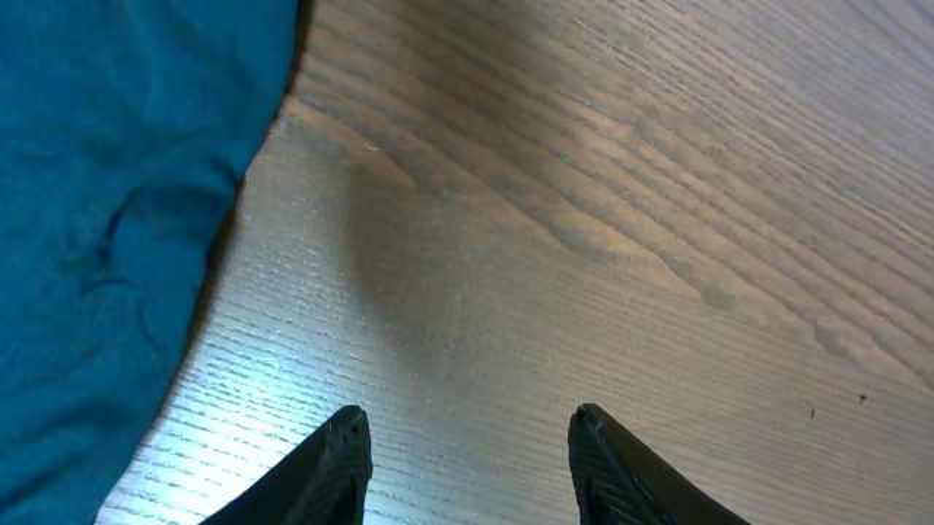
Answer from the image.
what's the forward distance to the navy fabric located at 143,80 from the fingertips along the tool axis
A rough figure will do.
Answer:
10 centimetres.
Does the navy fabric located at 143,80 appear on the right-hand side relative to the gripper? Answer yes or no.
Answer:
No.
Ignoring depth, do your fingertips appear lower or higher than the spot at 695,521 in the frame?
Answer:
Higher.
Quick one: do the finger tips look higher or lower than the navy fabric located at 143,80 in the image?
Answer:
Lower.
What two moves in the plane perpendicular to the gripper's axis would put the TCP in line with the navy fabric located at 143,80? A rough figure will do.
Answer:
Left: 11 centimetres, up: 6 centimetres.
